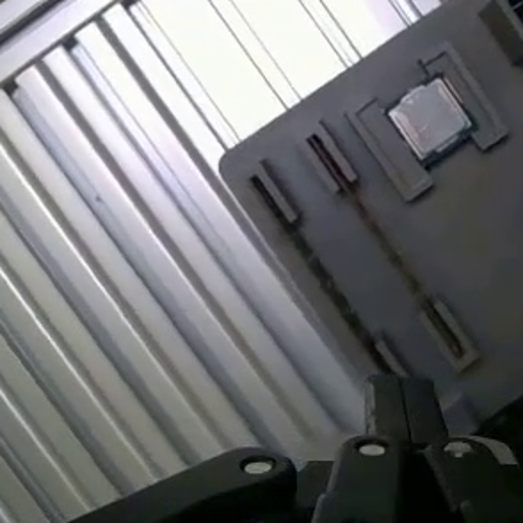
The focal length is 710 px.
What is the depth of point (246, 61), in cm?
37.6
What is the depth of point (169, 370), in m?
0.380
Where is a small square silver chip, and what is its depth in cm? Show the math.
Position in the image: (429, 118)
Opposite edges: (411, 90), (450, 145)
Apparent span = √((450 − 411)² + (145 − 90)²) = 67 px
Physical span ≈ 3.4 cm
Distance = focal length × physical span / apparent span = 710 × 3.4 / 67 = 36.0 cm
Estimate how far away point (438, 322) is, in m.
0.357
